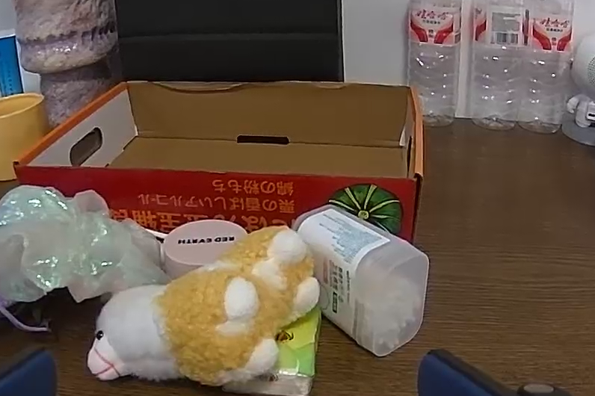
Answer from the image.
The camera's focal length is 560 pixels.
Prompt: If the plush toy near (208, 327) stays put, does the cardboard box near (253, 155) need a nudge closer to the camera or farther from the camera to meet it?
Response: closer

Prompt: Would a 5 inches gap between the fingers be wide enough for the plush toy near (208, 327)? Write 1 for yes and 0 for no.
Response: 1

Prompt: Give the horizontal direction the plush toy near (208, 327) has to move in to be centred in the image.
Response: right

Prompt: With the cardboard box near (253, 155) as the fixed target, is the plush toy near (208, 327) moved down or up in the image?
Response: up

